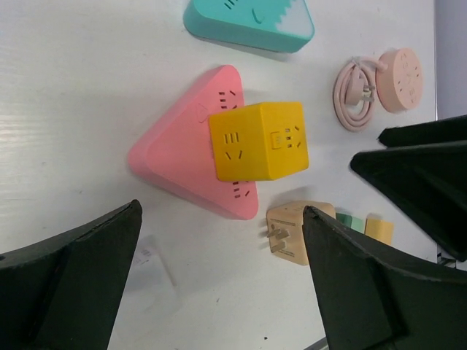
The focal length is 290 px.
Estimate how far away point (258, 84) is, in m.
0.33
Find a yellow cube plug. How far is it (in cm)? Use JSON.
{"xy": [259, 142], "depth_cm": 21.3}
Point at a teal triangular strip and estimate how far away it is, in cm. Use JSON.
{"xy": [248, 22], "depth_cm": 26.8}
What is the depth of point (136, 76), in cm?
25.0
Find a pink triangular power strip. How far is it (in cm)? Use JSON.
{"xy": [176, 156], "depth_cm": 22.3}
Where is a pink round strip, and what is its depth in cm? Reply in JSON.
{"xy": [398, 76], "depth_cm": 44.4}
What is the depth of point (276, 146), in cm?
21.7
